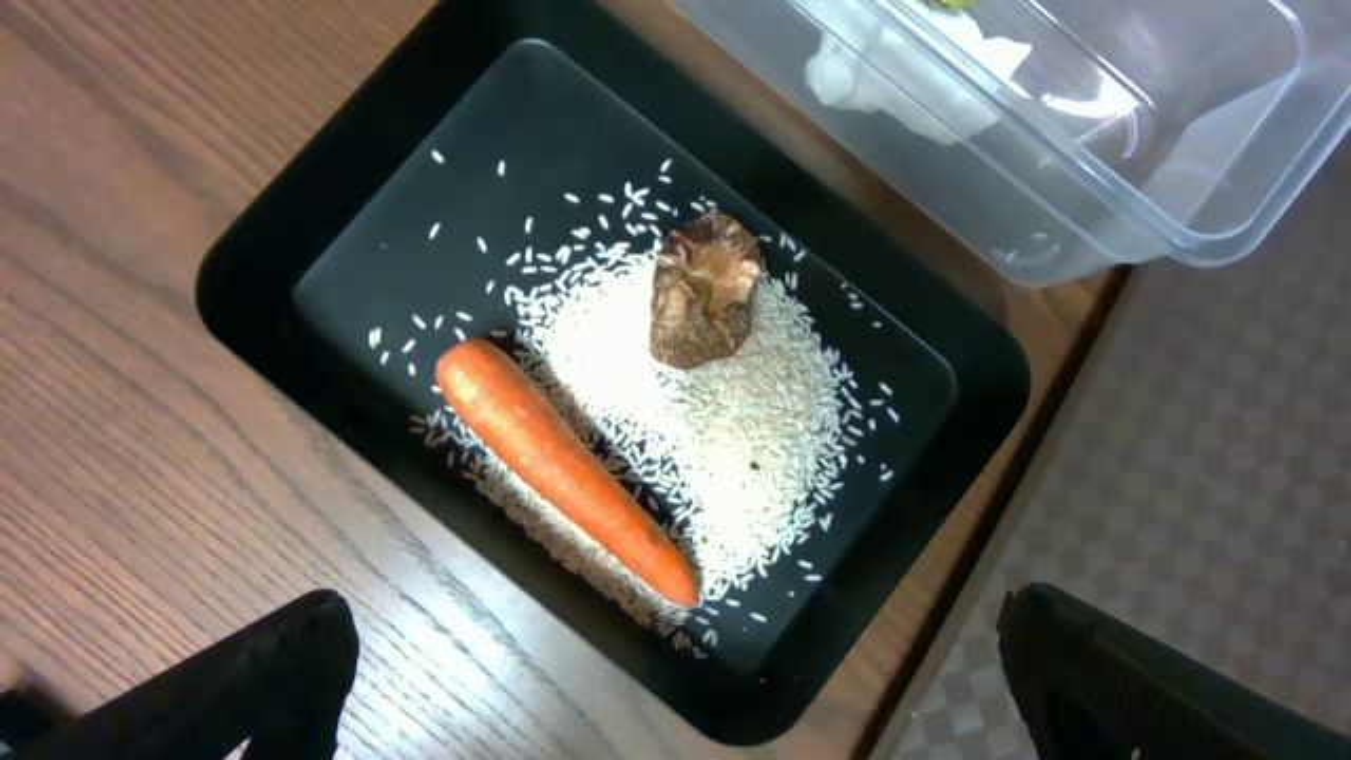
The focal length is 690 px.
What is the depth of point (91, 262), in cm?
28.0
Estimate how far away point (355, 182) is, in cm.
27.7
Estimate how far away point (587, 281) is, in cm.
28.8
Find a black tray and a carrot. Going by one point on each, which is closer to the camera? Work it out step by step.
Black tray: at (518, 83), depth ≈ 29.6 cm
Carrot: at (495, 397), depth ≈ 25.3 cm
Compare the depths: 25.3 < 29.6
Closer to the camera: carrot
